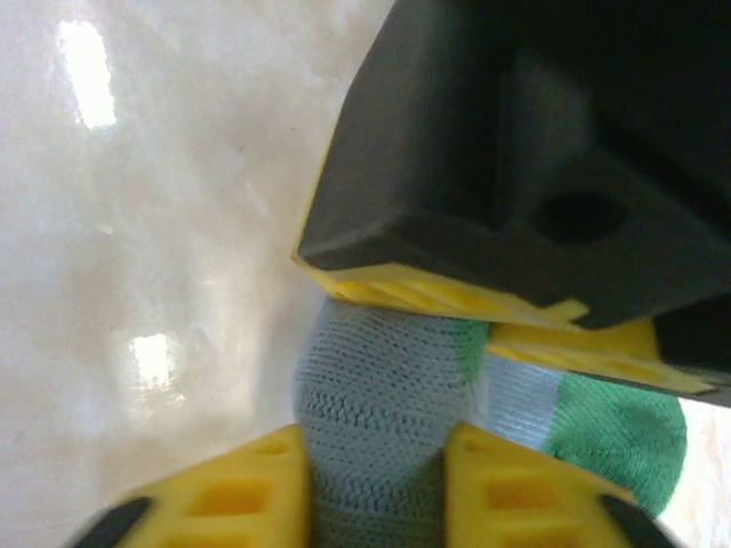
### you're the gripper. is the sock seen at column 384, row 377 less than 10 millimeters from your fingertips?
no

